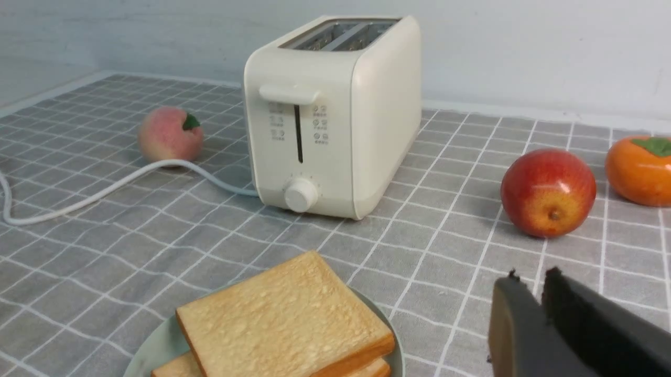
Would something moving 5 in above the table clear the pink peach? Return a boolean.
true
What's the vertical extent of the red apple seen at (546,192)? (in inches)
roughly 2.9 in
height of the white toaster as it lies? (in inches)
roughly 6.6 in
